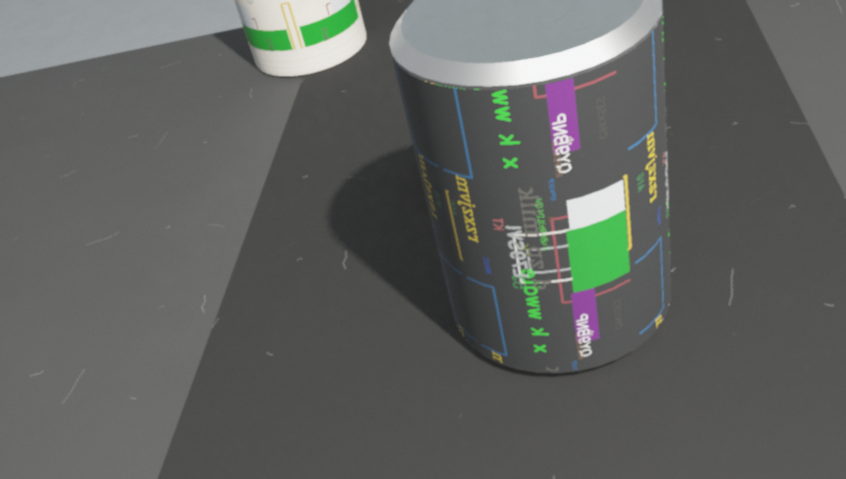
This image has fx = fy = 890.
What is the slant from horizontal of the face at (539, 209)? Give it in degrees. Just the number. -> 90
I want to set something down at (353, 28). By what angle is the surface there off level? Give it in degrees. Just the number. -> 89
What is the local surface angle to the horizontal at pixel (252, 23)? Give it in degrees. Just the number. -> 90
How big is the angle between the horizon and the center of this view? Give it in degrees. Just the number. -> 37
